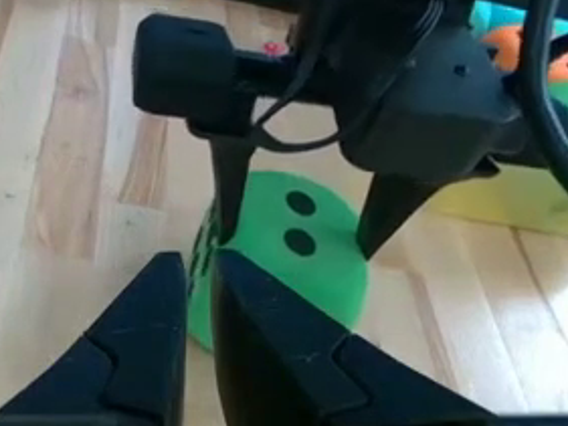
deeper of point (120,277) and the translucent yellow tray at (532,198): the translucent yellow tray at (532,198)
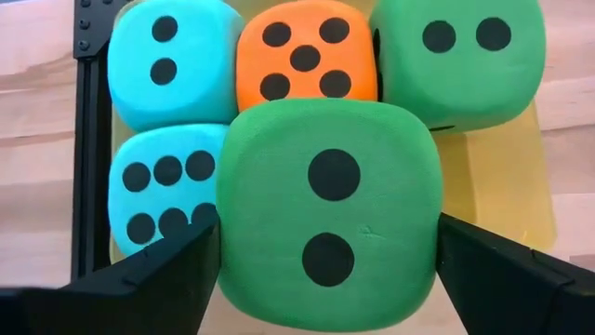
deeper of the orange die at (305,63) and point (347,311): the orange die at (305,63)
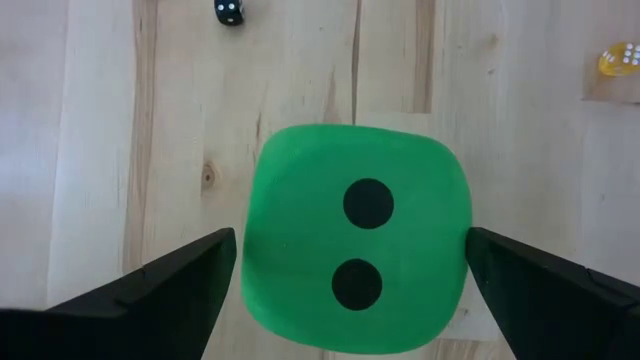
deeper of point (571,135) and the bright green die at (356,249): point (571,135)
